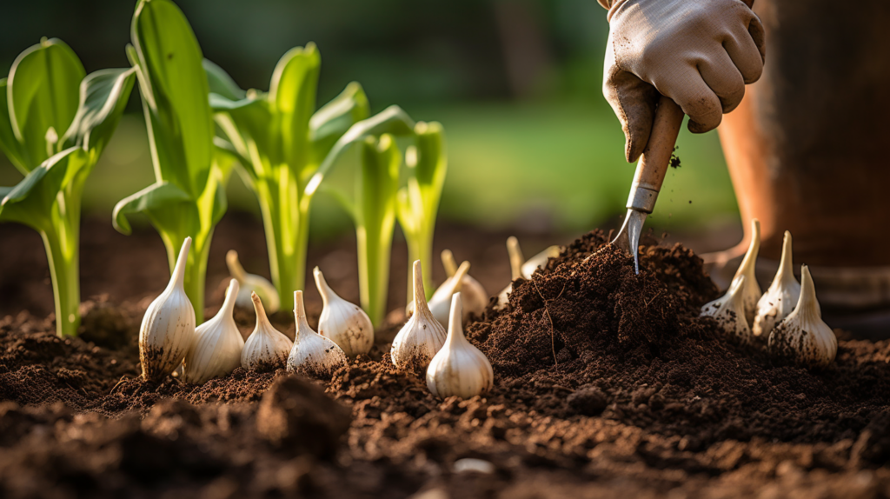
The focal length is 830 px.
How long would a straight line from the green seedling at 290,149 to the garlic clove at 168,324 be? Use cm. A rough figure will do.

16 centimeters

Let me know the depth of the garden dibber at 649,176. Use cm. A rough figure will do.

43 centimeters

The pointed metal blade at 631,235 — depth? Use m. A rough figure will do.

0.43 meters

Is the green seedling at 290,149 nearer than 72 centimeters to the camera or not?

Yes

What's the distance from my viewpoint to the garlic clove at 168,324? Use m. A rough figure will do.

0.41 meters

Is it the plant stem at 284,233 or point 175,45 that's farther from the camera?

The plant stem at 284,233

